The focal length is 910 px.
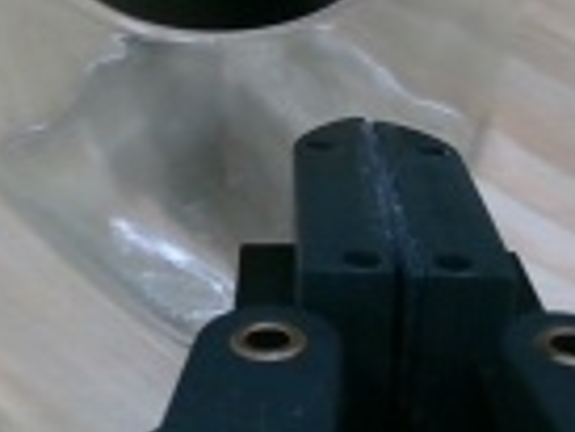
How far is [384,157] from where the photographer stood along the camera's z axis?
0.100 m

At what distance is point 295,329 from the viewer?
0.075 meters

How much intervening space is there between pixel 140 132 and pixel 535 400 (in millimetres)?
109

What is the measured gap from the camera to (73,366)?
135 mm

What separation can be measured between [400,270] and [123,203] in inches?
3.24

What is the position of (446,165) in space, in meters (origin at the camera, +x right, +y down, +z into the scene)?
(0.017, -0.005, 0.096)

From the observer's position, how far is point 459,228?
0.084m

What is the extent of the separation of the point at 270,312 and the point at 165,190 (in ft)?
0.262

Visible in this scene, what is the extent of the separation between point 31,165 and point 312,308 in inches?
3.65

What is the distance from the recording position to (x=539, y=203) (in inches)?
6.10

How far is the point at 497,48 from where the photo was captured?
0.584 feet

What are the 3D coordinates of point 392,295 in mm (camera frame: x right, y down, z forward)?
(9, 7, 79)

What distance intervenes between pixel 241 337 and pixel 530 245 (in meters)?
0.088

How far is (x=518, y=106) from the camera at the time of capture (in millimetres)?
169

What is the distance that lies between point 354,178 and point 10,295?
0.235 ft

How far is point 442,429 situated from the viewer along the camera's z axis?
79mm

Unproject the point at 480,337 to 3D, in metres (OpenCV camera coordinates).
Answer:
(0.016, 0.010, 0.078)

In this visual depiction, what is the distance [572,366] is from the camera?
0.228 feet
